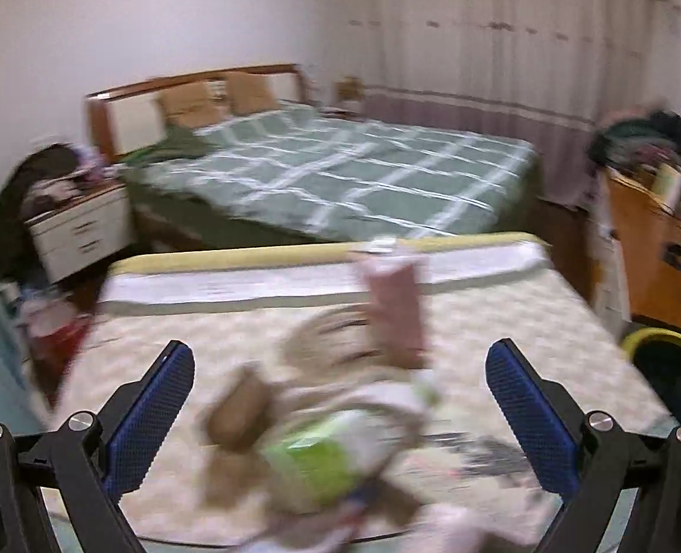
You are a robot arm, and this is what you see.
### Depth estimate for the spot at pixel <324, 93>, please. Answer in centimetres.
329.3

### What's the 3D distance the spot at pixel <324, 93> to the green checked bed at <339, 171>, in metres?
2.341

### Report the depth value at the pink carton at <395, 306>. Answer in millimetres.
294

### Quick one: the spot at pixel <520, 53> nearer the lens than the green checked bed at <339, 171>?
no

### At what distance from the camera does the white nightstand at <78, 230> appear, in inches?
60.6

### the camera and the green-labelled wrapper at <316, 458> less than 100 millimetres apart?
no

